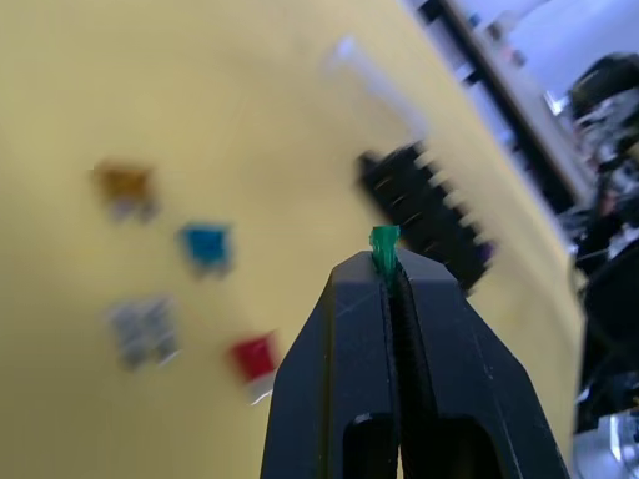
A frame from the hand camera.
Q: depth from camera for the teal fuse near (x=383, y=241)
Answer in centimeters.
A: 9.5 centimeters
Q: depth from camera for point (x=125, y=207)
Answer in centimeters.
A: 16.5 centimeters
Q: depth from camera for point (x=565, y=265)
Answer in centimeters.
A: 52.9 centimeters
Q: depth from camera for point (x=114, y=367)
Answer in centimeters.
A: 13.4 centimeters
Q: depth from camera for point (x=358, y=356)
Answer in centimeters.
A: 6.4 centimeters
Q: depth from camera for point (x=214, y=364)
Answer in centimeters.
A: 15.7 centimeters
